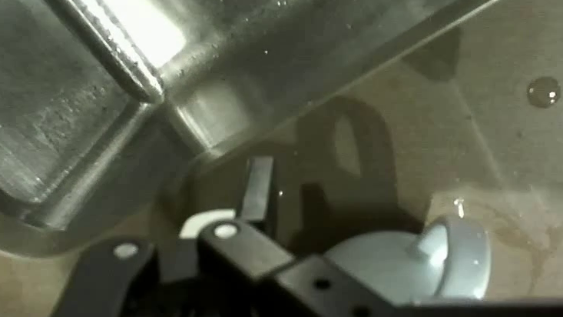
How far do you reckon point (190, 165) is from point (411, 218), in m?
0.093 m
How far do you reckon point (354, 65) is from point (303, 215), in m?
0.064 m
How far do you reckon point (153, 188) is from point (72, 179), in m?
0.084 m
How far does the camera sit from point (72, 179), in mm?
305 mm
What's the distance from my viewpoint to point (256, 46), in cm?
37.9 cm
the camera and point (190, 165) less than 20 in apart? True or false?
True
